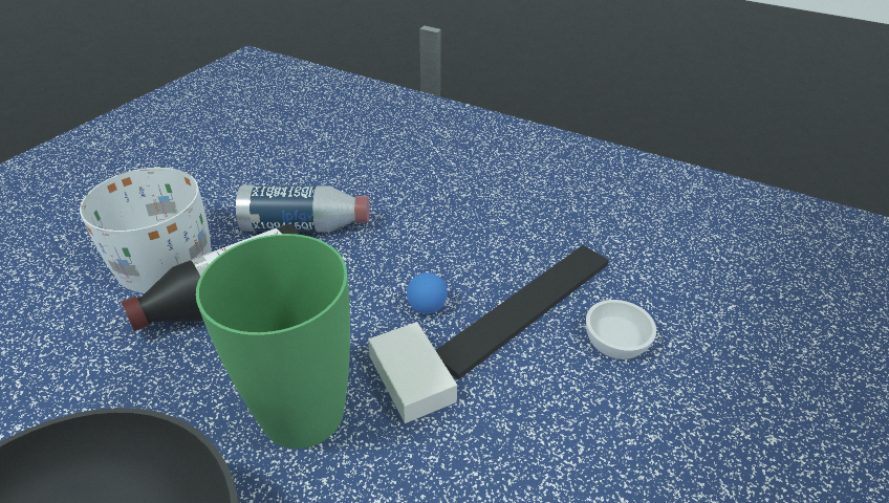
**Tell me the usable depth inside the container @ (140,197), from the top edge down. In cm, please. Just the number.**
8.0

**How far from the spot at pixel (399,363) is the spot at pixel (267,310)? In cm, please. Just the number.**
11.9

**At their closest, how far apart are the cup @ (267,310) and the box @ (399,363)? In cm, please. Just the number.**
3.3

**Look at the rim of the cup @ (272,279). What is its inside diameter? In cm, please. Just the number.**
9.6

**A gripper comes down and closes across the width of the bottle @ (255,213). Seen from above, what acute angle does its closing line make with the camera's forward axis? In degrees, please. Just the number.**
0

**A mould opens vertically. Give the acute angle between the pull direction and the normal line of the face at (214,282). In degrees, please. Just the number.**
89

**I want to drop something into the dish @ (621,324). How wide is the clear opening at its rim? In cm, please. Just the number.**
5.7

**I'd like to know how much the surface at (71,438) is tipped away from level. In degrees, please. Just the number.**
78

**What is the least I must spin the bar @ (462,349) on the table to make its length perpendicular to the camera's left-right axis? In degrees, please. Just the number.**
46

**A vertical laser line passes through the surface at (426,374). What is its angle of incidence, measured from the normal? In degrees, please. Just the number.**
0

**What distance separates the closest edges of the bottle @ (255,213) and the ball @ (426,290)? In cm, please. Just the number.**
11.2

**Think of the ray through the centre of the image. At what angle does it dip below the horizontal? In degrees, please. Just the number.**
40

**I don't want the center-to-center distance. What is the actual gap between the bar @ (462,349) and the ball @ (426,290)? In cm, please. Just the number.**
3.2

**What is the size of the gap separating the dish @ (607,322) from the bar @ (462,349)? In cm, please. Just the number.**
3.6

